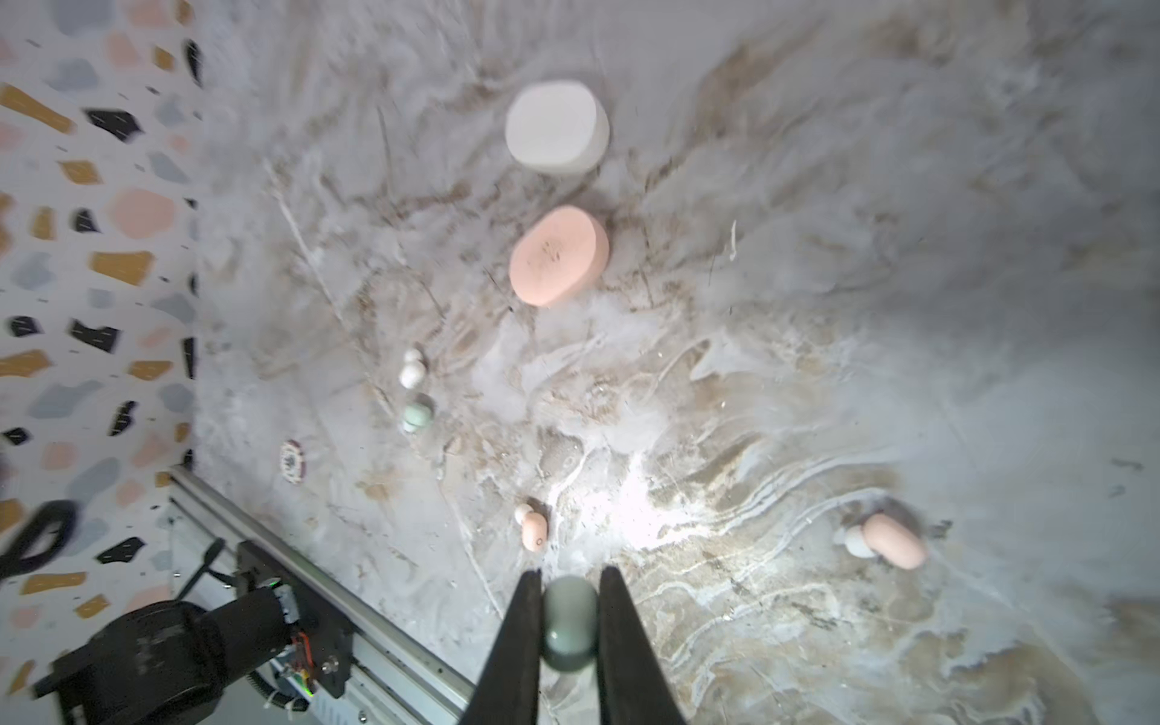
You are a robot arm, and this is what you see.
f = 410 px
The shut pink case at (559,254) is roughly 6.1 cm across.
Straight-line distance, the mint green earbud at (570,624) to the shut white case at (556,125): 21.8 cm.
